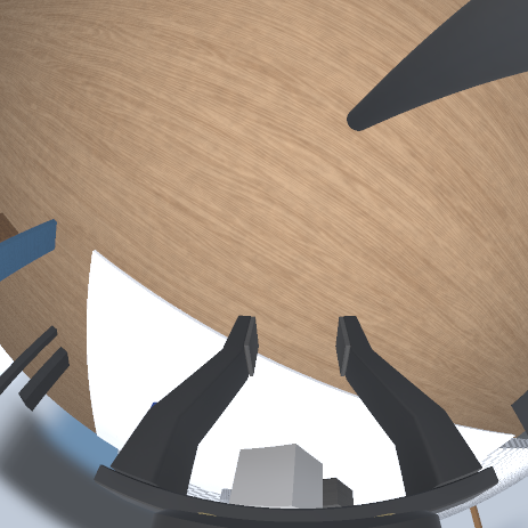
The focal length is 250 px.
sideways move needed to align with pixel (98, 297)? A rough figure will do. Write numbers in words.
Four inches left

Aligning with the block at (336, 494). Lateral correction? Vertical correction? A rough figure will do. Write numbers in words.
Two inches right, eight inches down

Left or right of the gripper: pixel (120, 299)?
Left

how much sideways and how much vertical for the gripper to target the cube at (277, 478)
A rough figure will do. Write numbers in words.
Zero inches left, five inches down

Say whether I should move up or down, in my camera's view, to point at pixel (112, 331).
Down

Which way to pixel (112, 331) from the tool tip, left or right?
Left

